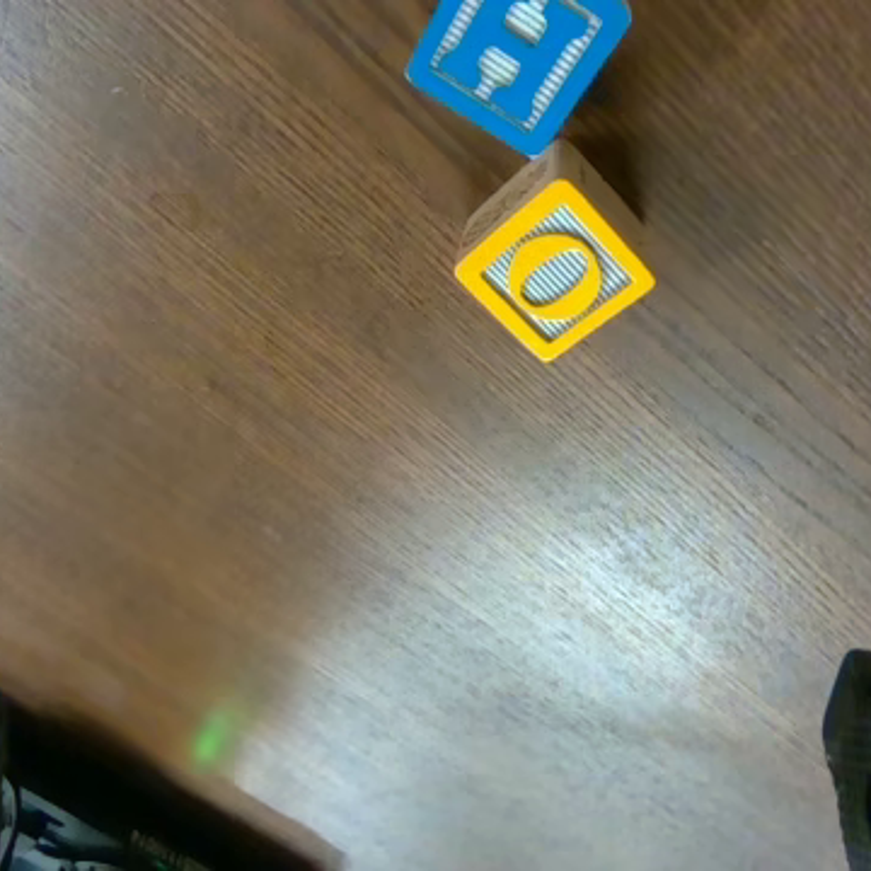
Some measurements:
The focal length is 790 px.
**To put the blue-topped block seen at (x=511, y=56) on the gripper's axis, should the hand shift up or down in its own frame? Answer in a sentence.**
To aim directly at the blue-topped block seen at (x=511, y=56), the end effector must shift, in its own frame, up.

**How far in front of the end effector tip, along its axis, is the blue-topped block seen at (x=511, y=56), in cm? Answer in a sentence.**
Measured along the approach axis, the fingertips are short of the blue-topped block seen at (x=511, y=56) by 8.4 cm.

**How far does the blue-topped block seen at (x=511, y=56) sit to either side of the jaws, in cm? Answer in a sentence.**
The sideways correction needed to align the end effector with the blue-topped block seen at (x=511, y=56) is 2.2 cm right.

